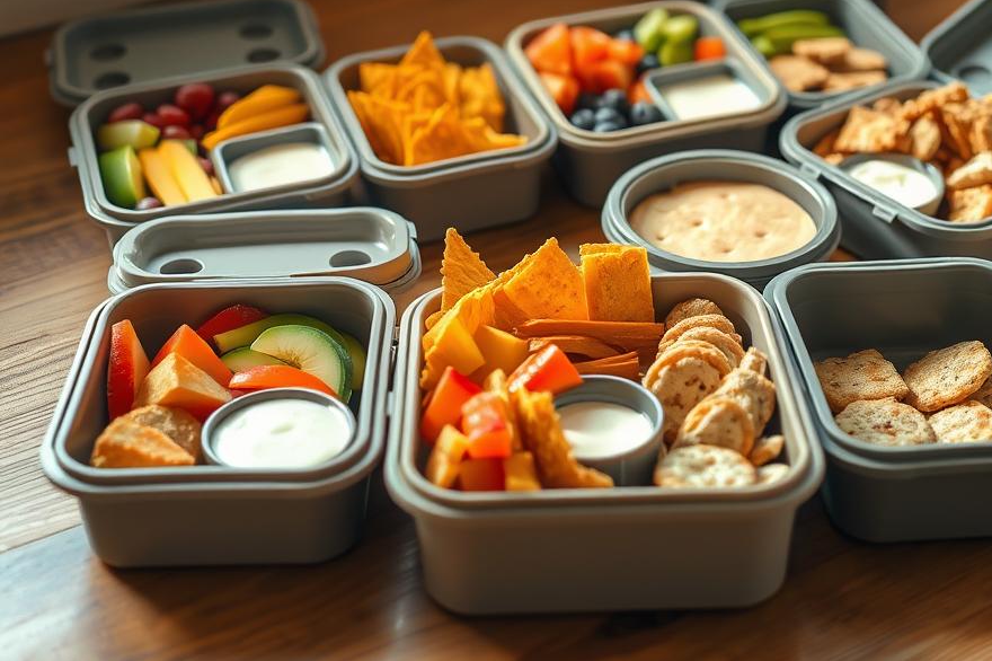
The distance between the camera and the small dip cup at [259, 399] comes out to 86.0 cm.
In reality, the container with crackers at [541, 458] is 15.6 cm wide.
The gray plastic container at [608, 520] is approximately 14.4 cm in width.
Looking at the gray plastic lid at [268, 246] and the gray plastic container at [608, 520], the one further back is the gray plastic lid.
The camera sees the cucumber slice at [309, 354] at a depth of 89.3 cm.
